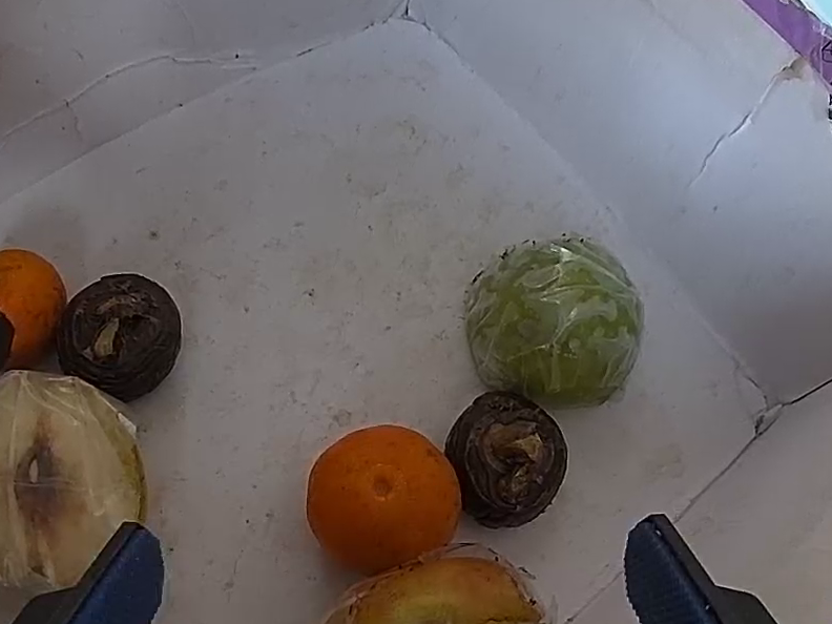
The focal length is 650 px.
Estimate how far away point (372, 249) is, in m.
0.23
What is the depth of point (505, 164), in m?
0.25
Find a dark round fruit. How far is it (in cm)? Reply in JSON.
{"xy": [504, 446], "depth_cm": 18.0}
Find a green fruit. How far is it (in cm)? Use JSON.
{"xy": [557, 309], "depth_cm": 18.8}
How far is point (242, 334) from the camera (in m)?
0.21
